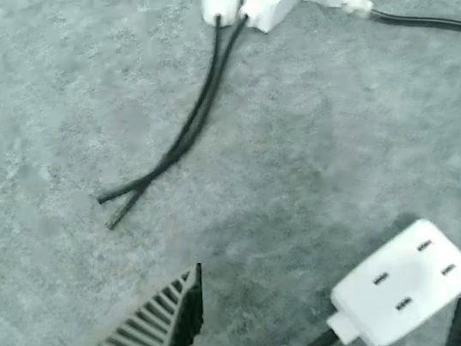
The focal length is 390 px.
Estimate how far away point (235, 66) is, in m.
0.221
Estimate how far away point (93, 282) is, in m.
0.184
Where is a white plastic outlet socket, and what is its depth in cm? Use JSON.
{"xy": [419, 272], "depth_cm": 14.9}
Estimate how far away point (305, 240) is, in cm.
18.0
